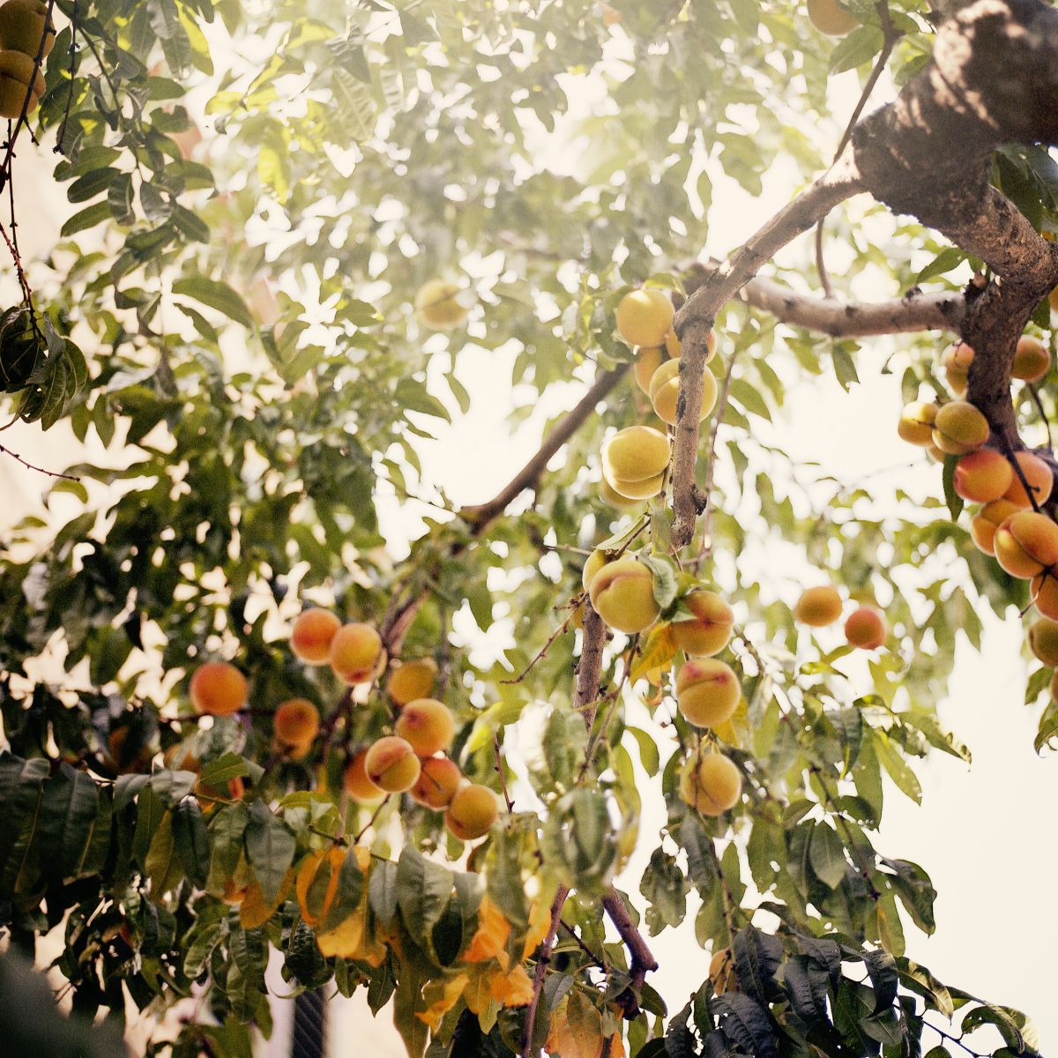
Q: Is the breadth of the apricot @ (625, 596) smaller than 1 in?
Options: Yes | No
A: No
